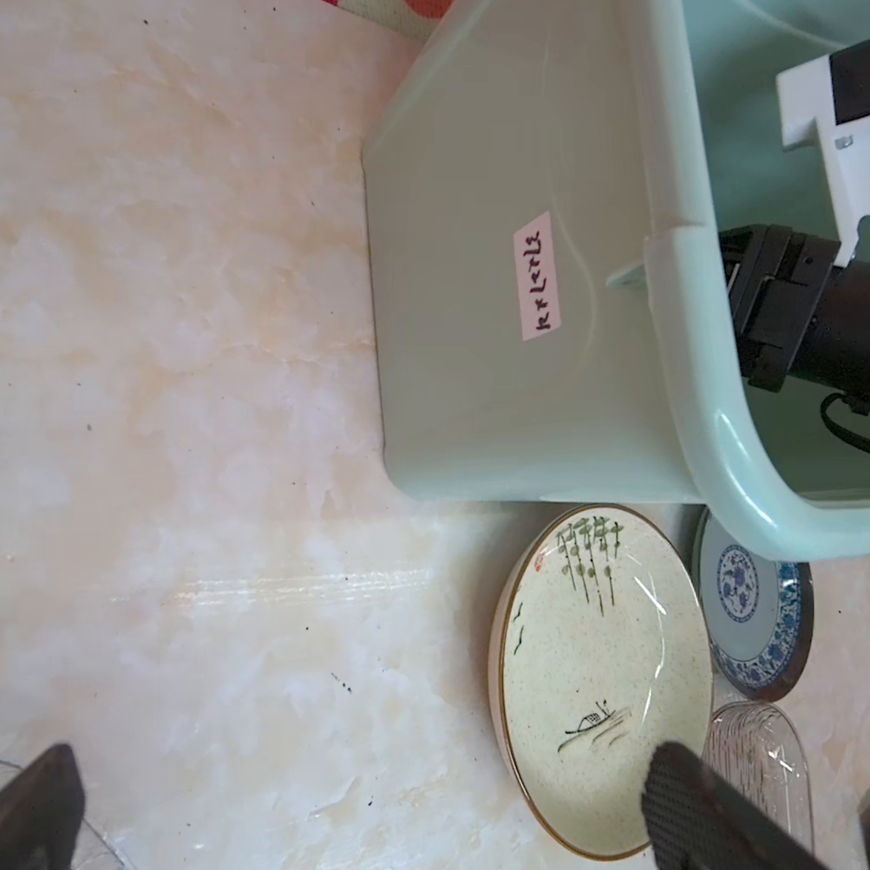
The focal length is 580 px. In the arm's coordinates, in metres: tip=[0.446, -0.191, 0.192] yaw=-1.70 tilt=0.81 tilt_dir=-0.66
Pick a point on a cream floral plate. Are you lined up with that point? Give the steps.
Cream floral plate: pixel (601, 685)
Where the gripper would land if lowered vertically: (164, 651)
Gap right in the picture ~ 0.265 m
Gap up in the picture ~ -0.036 m
Picture right, in the arm's axes = (cos(yaw), sin(yaw)) = (cos(-1.70), sin(-1.70)) = (-0.129, -0.992)
Picture up, in the arm's axes = (-sin(yaw), cos(yaw)) = (0.992, -0.129)
Move = gap right * picture right + gap up * picture up = 0.265 * (-0.129, -0.992) + (-0.036) * (0.992, -0.129) = (-0.070, -0.258) m
Goal = tip + move = (0.446, -0.191) + (-0.070, -0.258) = (0.376, -0.449) m
Length of the move = sqrt((-0.070)**2 + (-0.258)**2) = 0.267 m
Lined up (within 0.02 m)? 0.267 >= 0.02, so no
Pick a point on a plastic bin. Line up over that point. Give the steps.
Plastic bin: pixel (584, 104)
Where the gripper would land if lowered vertically: (164, 651)
Gap right in the picture ~ 0.086 m
Gap up in the picture ~ 0.161 m
Picture right, in the arm's axes = (cos(yaw), sin(yaw)) = (cos(-1.70), sin(-1.70)) = (-0.129, -0.992)
Picture up, in the arm's axes = (-sin(yaw), cos(yaw)) = (0.992, -0.129)
Move = gap right * picture right + gap up * picture up = 0.086 * (-0.129, -0.992) + 0.161 * (0.992, -0.129) = (0.149, -0.106) m
Goal = tip + move = (0.446, -0.191) + (0.149, -0.106) = (0.595, -0.297) m
Length of the move = sqrt(0.149**2 + (-0.106)**2) = 0.183 m
Lined up to begin with (within 0.02 m)? 0.183 >= 0.02, so no
